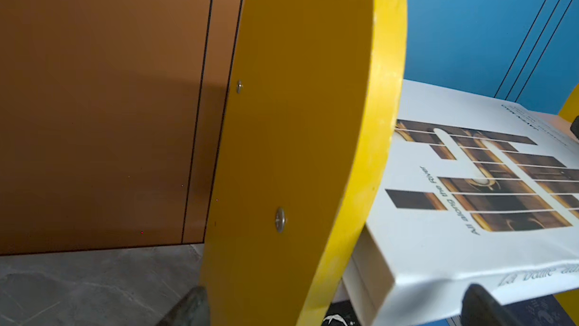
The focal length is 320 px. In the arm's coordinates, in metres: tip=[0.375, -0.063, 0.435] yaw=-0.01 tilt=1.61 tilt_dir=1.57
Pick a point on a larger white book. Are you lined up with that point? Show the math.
Larger white book: at (502, 208)
Spot straight below the gripper: (334, 305)
Gap right in the image ≈ 0.077 m
Gap up in the image ≈ 0.055 m
Image right, in the arm's axes = (cos(yaw), sin(yaw)) = (cos(-0.01), sin(-0.01)) = (1.000, -0.010)
Image up, in the arm's axes = (-sin(yaw), cos(yaw)) = (0.010, 1.000)
Move = gap right × image right + gap up × image up = 0.077 × (1.000, -0.010) + 0.055 × (0.010, 1.000) = (0.078, 0.054) m
Target = tip + move = (0.375, -0.063) + (0.078, 0.054) = (0.453, -0.009) m
Length of the move = √(0.078² + 0.054²) = 0.095 m
Lined up (within 0.02 m)? 0.095 ≥ 0.02, so no
